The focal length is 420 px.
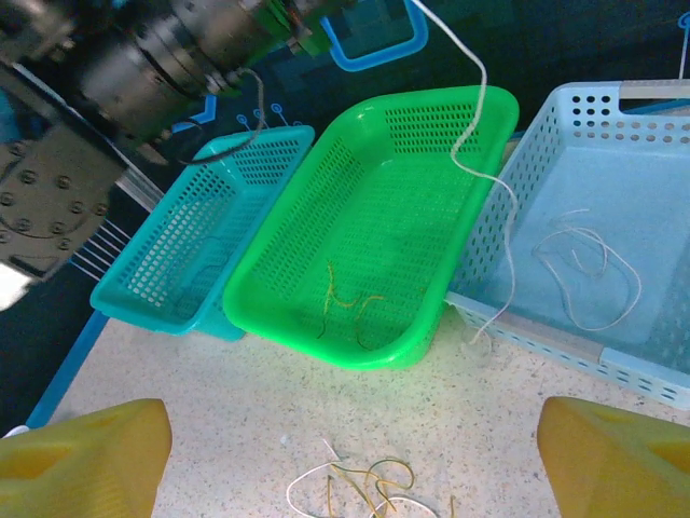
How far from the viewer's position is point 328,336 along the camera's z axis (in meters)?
0.505

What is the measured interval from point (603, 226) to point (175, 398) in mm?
561

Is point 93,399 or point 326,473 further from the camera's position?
point 93,399

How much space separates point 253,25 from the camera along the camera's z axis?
7.86 inches

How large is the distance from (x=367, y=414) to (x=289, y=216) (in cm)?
26.6

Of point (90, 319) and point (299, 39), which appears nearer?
point (299, 39)

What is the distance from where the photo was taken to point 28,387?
711 mm

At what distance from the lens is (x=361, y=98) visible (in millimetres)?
613

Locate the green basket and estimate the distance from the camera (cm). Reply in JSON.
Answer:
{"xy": [430, 103], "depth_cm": 54.6}

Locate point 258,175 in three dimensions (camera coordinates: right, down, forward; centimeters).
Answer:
(-15.6, -15.6, 74.8)

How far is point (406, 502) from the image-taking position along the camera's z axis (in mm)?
369

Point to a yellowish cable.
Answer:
[343, 304]

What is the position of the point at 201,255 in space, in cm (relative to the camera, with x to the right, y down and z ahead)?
(-25.1, -1.4, 72.7)

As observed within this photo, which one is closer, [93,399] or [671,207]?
[671,207]

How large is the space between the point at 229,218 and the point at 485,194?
48.9 cm

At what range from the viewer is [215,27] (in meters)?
0.198

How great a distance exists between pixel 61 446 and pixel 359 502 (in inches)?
14.65

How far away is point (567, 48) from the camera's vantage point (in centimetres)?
48.7

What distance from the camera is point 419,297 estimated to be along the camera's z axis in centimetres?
48.1
